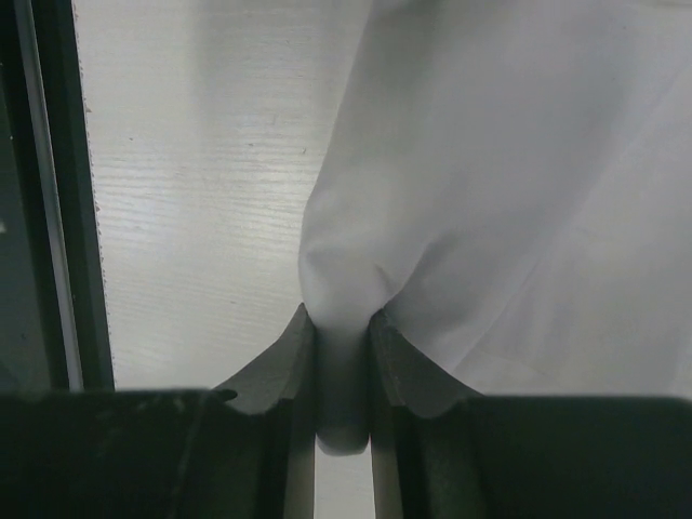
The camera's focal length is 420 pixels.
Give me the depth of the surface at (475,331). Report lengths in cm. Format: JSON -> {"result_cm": 17.4}
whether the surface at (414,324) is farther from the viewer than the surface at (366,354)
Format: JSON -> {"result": true}
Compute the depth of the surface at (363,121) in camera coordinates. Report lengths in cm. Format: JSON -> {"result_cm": 16.1}
